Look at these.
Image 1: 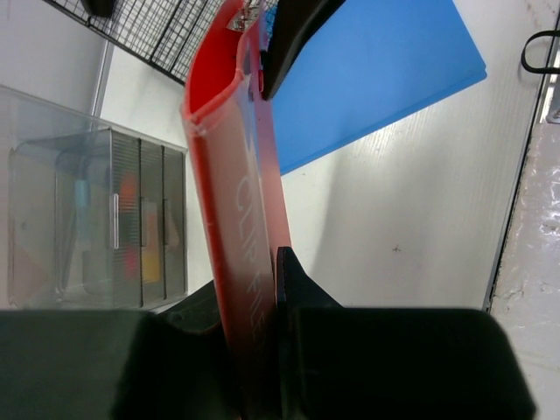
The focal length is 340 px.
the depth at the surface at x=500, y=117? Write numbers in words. Forty-two centimetres
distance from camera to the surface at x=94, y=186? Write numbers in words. Fifty-one centimetres
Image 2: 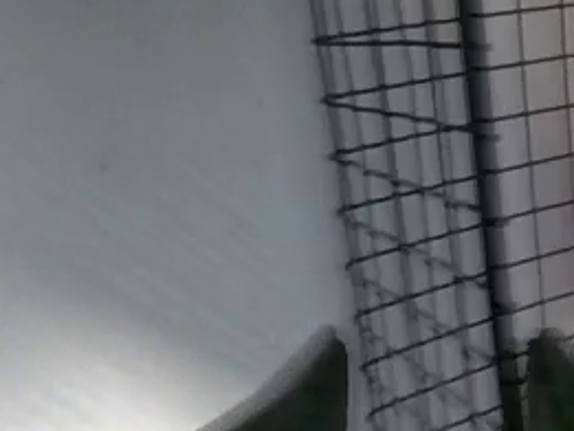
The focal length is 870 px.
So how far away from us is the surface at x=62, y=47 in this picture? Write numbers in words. Twenty-one centimetres
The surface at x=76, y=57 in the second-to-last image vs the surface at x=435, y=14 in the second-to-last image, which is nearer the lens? The surface at x=435, y=14 in the second-to-last image
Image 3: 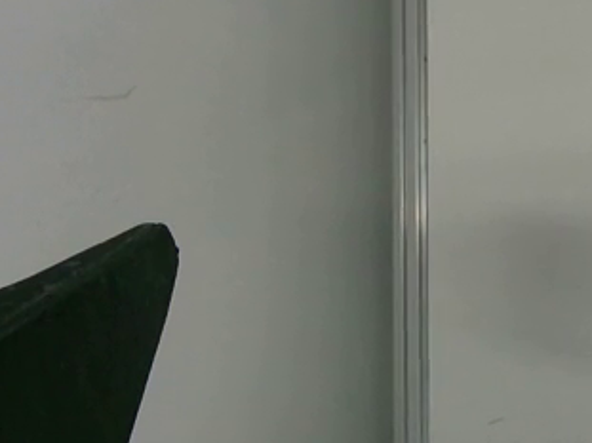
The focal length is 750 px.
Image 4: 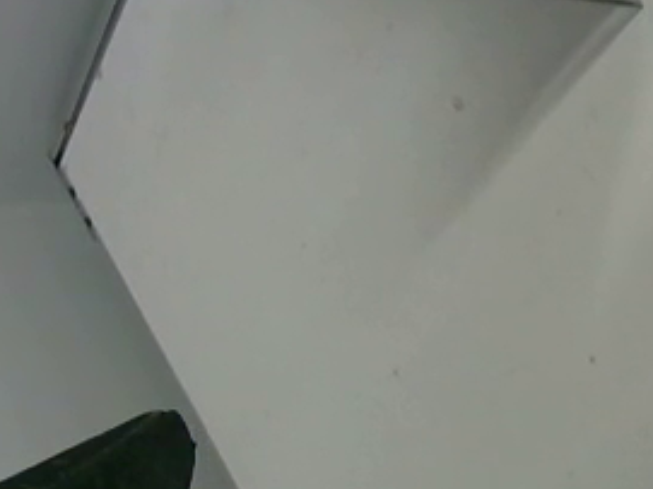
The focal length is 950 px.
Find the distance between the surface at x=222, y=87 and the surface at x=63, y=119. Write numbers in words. Twenty-five centimetres
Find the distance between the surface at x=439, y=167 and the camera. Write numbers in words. Forty-four centimetres
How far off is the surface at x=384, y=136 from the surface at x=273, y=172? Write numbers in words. Nine centimetres
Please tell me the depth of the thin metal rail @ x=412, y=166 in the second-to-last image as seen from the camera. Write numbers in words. Forty-nine centimetres
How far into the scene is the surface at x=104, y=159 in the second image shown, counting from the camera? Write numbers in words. Twenty-two centimetres
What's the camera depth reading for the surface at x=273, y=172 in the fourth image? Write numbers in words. Fifty-four centimetres
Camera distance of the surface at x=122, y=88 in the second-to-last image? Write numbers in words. Forty-seven centimetres
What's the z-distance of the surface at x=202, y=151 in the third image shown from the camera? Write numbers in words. Fifty centimetres
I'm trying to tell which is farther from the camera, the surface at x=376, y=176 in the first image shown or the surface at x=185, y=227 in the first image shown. The surface at x=185, y=227 in the first image shown
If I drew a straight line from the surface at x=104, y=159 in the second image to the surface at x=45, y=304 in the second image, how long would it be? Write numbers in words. Four centimetres
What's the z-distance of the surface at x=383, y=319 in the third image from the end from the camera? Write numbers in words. Twenty-five centimetres
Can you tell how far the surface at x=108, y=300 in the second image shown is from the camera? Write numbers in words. Twenty-three centimetres
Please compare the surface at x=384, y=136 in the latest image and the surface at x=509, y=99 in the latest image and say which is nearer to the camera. The surface at x=509, y=99 in the latest image
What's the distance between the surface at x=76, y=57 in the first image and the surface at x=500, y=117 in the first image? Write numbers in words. Seventy-three centimetres
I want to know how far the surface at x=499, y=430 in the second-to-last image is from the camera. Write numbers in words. Forty-three centimetres
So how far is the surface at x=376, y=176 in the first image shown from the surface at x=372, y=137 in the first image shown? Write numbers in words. Five centimetres
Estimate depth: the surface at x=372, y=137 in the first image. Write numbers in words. Forty-seven centimetres
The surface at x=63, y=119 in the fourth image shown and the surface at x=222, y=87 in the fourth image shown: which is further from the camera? The surface at x=63, y=119 in the fourth image shown
